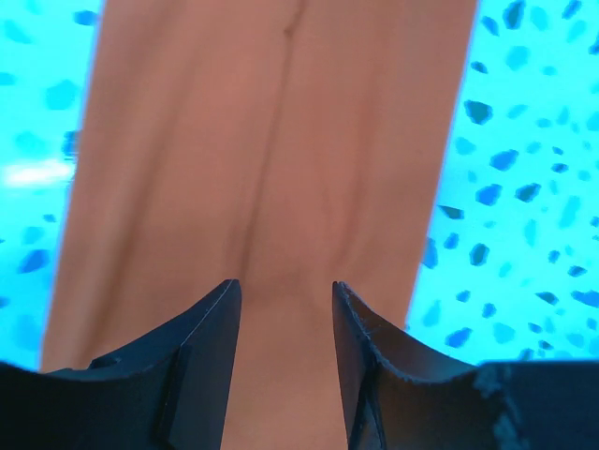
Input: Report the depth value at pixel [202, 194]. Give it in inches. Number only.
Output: 8.3
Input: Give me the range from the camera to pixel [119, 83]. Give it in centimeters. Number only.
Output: 19.7
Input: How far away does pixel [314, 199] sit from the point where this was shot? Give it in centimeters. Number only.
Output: 22.5
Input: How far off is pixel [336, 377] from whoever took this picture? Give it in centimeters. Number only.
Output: 24.0
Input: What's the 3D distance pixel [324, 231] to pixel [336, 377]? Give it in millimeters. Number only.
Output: 98
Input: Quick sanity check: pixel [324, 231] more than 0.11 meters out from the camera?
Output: yep
